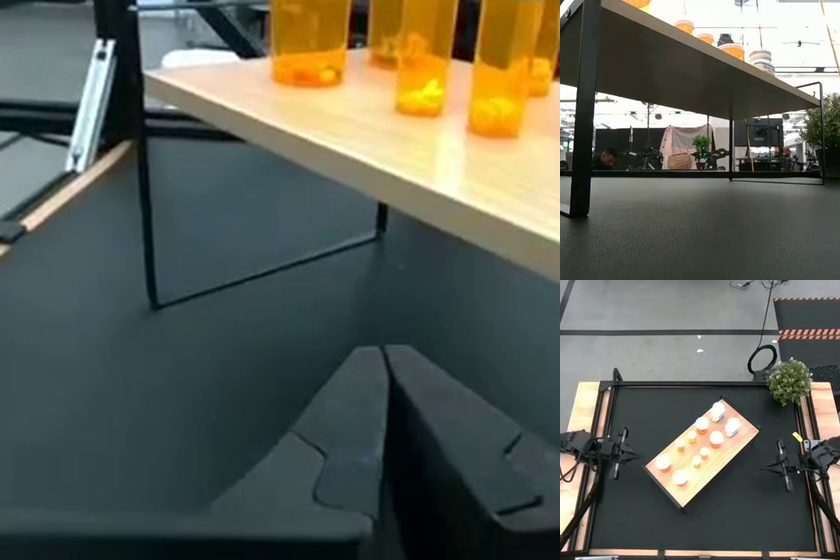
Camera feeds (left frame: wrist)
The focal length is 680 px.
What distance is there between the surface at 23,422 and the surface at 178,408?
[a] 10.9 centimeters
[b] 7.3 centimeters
[b] 7.3 centimeters
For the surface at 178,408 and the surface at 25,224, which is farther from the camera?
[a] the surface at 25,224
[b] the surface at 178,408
[a] the surface at 25,224
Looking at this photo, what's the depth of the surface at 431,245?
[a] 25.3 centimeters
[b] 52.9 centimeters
[b] 52.9 centimeters
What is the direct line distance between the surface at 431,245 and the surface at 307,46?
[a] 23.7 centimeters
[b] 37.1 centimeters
[a] 23.7 centimeters
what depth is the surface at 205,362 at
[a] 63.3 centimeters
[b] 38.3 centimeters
[b] 38.3 centimeters
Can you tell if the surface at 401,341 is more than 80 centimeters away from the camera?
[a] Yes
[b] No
[b] No
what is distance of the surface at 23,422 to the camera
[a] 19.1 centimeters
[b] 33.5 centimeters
[b] 33.5 centimeters
